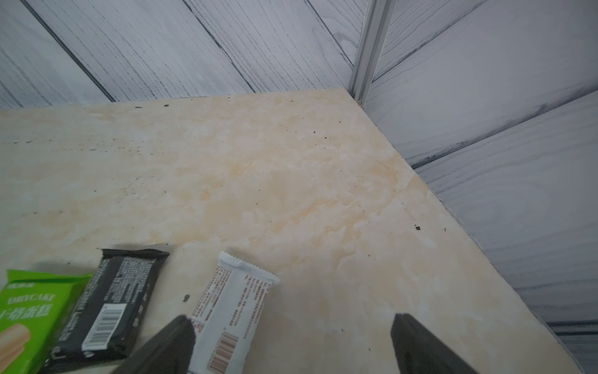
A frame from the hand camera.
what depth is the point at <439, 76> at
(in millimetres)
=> 298 mm
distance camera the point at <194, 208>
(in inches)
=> 8.3 in
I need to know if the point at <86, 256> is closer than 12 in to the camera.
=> yes
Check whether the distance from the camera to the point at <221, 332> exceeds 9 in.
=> no
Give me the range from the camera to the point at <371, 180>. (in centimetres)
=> 25.9 cm
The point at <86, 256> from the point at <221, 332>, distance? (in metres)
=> 0.134 m
